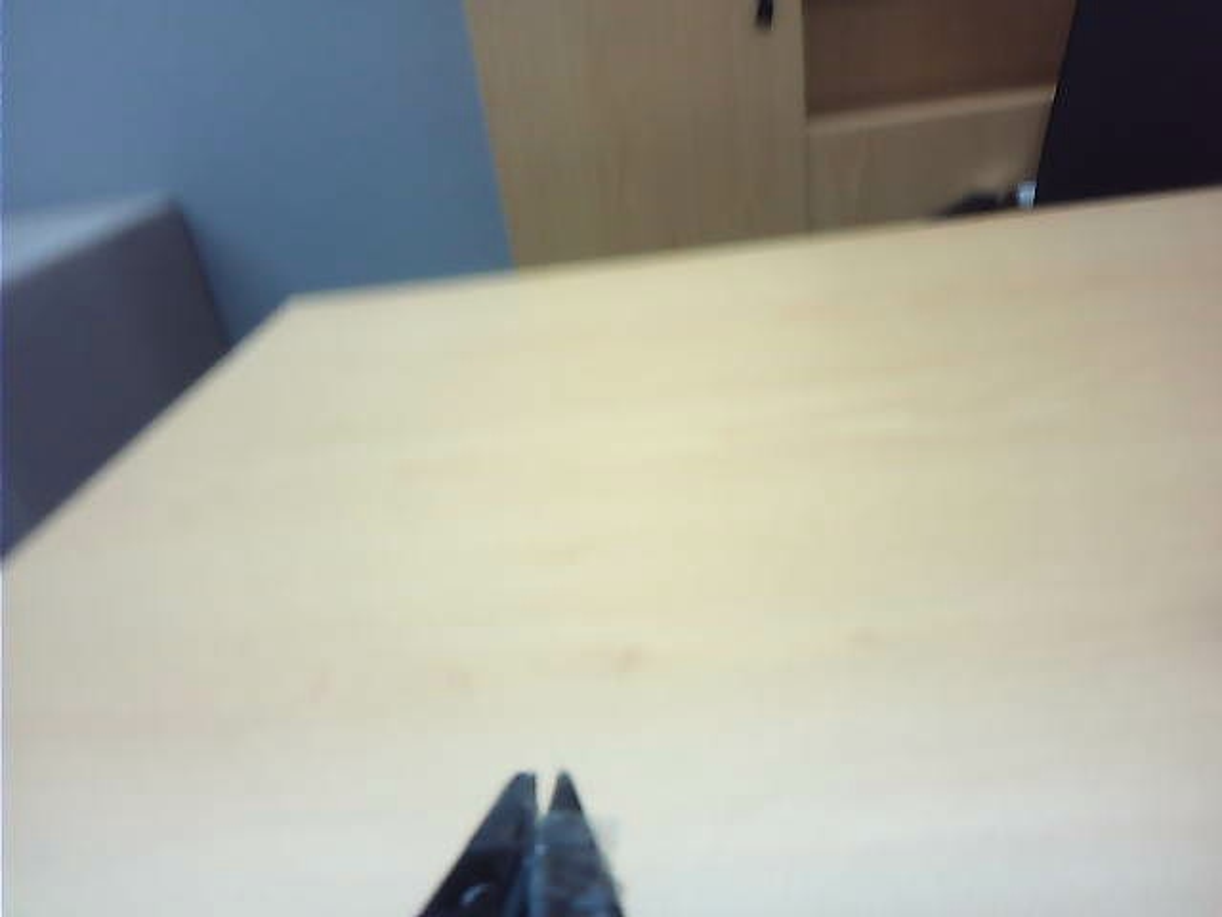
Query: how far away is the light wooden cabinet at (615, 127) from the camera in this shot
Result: About 1.487 m.
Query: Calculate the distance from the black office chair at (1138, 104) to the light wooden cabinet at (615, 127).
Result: About 0.813 m.
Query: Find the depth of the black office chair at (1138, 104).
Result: About 1.317 m.
